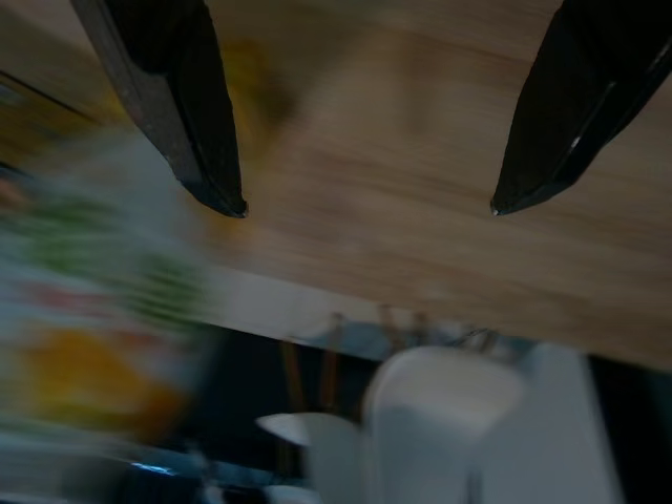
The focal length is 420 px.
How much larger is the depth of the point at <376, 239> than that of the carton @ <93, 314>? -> ~19.8 cm
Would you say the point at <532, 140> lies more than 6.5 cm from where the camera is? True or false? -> true
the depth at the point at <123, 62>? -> ~6.3 cm
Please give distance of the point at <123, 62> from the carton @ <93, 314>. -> ~10.7 cm
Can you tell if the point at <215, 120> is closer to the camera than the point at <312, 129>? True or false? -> true
